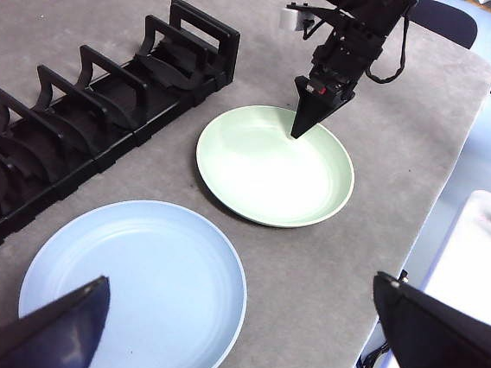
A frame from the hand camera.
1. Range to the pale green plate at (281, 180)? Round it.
20 inches
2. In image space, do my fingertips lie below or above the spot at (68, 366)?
Above
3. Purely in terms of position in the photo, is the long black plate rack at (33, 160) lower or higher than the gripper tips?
Higher
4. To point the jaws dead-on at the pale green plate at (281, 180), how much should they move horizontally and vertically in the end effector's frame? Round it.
2 inches right, 3 inches down
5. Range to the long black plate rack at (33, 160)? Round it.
17 inches
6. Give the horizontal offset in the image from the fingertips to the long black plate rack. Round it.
9 inches left
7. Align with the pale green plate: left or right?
Right
